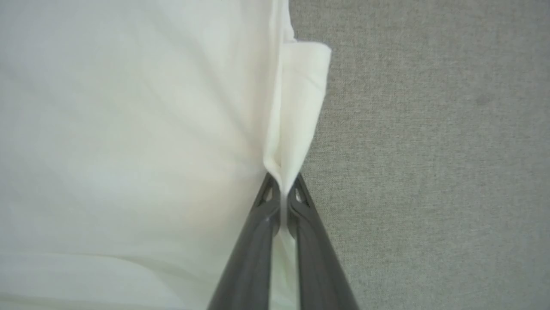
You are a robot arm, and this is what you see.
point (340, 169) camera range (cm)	12.5
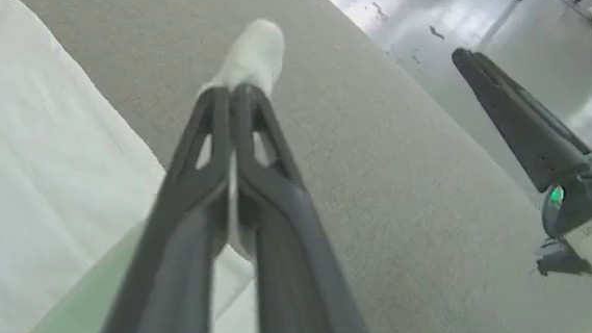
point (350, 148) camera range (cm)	44.1
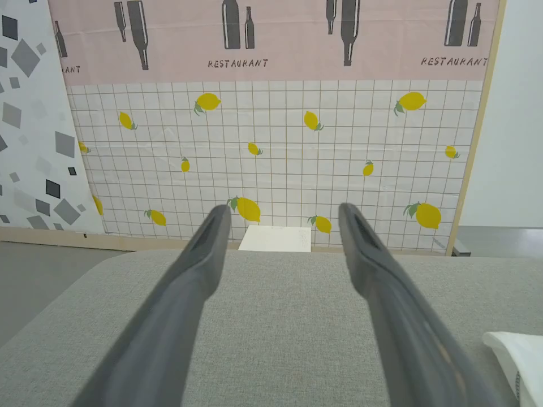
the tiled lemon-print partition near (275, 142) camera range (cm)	87.7
